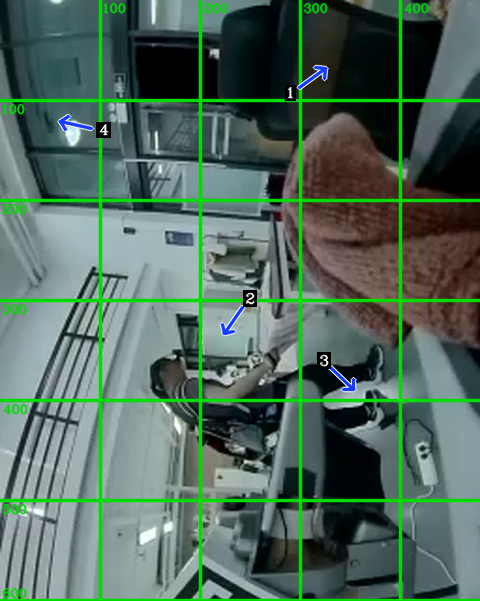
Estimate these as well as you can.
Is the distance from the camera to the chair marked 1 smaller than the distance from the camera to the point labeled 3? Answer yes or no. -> Yes
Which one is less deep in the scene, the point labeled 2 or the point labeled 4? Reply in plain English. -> Out of the point labeled 2 and the point labeled 4, closest to the camera is the point labeled 4.
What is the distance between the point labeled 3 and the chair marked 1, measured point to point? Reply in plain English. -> The distance from the point labeled 3 to the chair marked 1 is 7.2 ft.
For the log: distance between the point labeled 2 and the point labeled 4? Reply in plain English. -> The Euclidean distance from the point labeled 2 to the point labeled 4 measures 14.5 ft.
